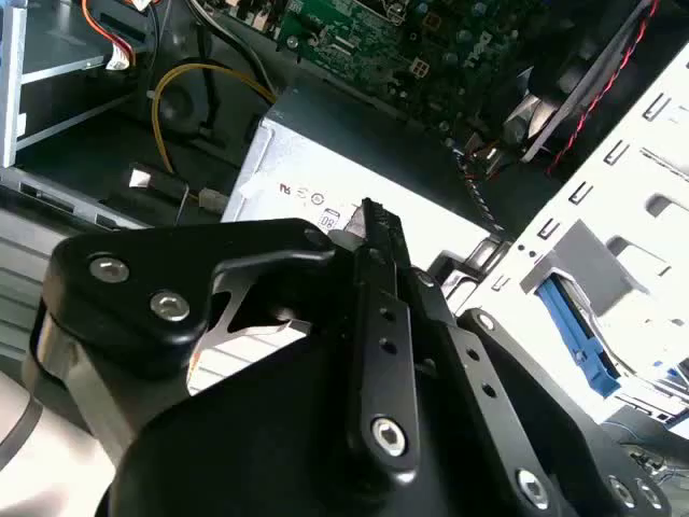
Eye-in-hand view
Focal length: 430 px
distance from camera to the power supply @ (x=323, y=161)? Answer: ~207 millimetres
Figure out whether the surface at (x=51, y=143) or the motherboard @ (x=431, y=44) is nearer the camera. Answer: The surface at (x=51, y=143)
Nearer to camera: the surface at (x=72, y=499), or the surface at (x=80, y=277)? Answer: The surface at (x=80, y=277)
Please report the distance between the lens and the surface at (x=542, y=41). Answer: ~232 millimetres
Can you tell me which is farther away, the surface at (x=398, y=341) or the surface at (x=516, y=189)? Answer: The surface at (x=516, y=189)
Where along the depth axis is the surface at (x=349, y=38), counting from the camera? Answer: ~305 millimetres
